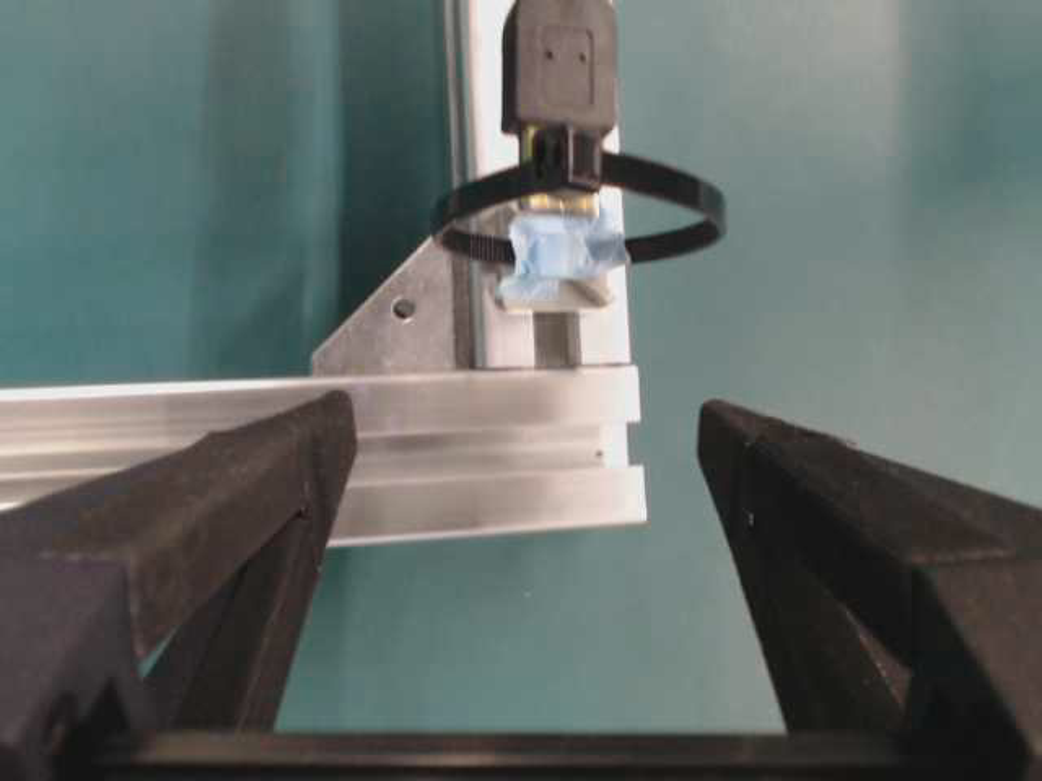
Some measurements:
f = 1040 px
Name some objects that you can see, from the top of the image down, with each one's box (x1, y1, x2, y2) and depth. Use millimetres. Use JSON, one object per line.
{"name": "blue tape", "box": [500, 208, 628, 303], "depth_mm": 184}
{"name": "silver aluminum extrusion", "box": [0, 368, 646, 545], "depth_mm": 190}

